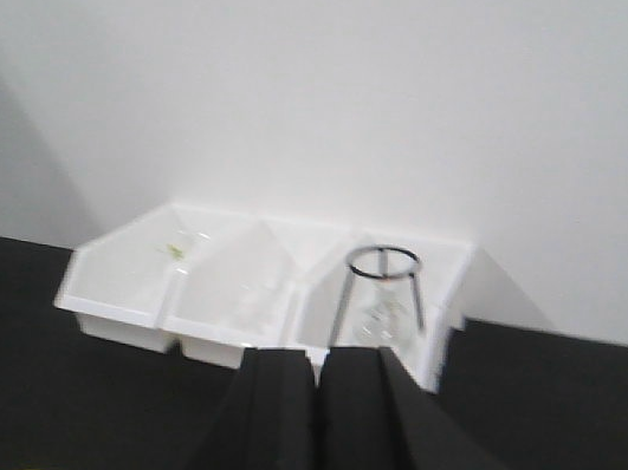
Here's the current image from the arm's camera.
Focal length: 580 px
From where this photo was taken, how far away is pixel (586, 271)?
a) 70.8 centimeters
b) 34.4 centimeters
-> a) 70.8 centimeters
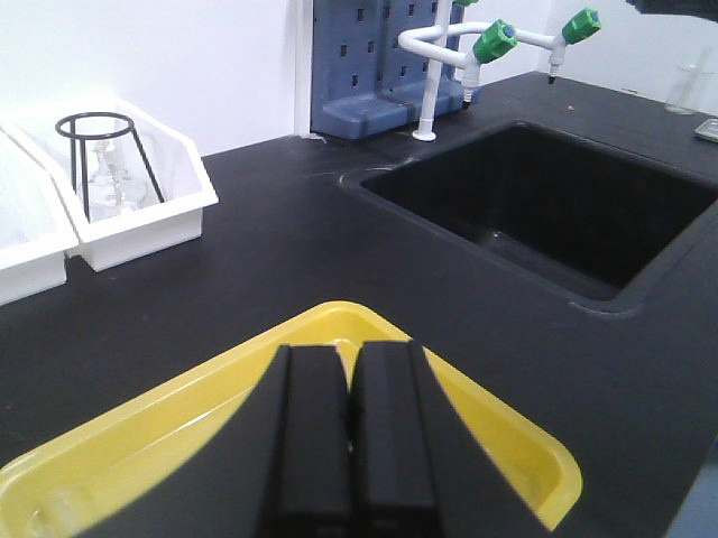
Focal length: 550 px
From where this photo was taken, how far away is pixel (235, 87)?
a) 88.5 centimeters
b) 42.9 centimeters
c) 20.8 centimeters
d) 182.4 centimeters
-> a) 88.5 centimeters
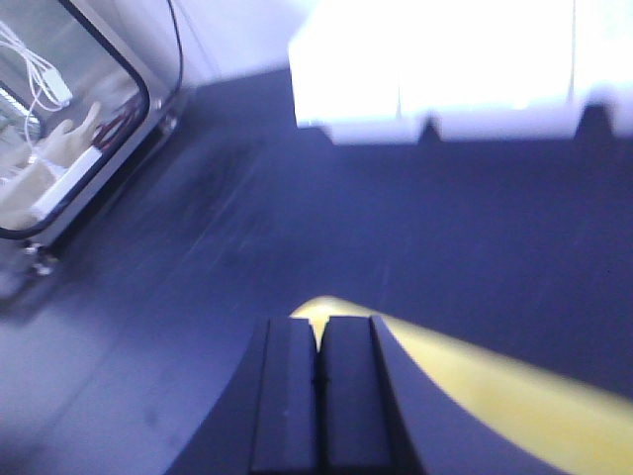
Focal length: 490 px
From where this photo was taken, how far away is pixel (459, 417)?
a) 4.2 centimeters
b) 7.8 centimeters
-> b) 7.8 centimeters
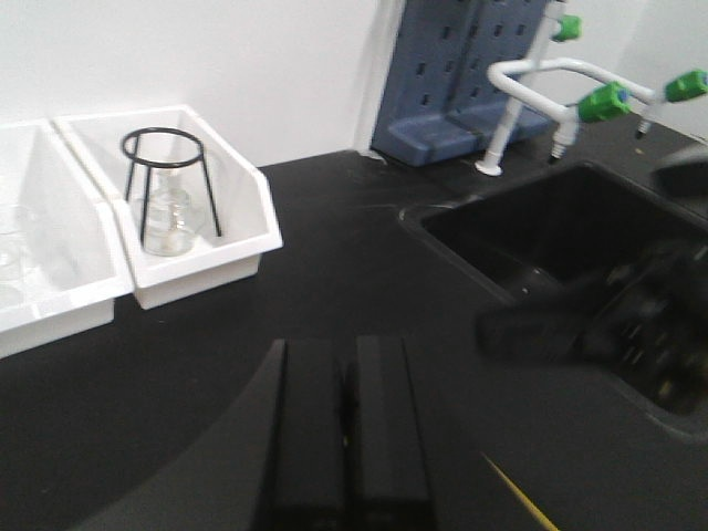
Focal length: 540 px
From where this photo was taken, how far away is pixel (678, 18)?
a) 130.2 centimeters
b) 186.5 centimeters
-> a) 130.2 centimeters
